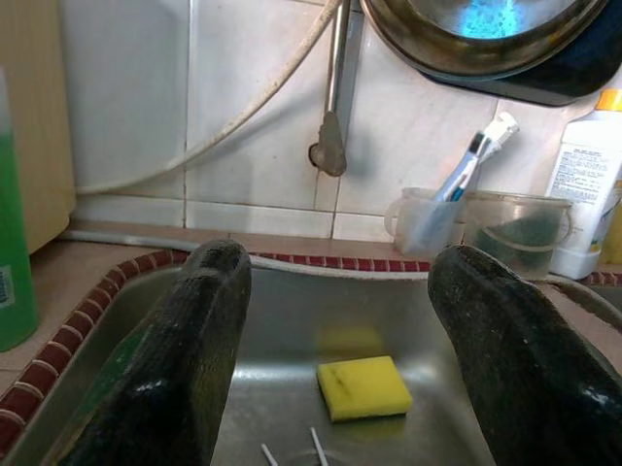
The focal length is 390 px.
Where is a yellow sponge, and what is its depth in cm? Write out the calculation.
Position in the image: (360, 387)
Edge pixels: (324, 393), (404, 383)
Apparent size = √((404 − 324)² + (393 − 383)²) = 81 px
True size ≈ 9.7 cm
Distance = focal length × true size ÷ apparent size = 390 × 9.7 ÷ 81 = 46.7 cm
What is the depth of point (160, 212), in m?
0.481
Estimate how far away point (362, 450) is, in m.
0.408
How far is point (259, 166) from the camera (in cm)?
48.2
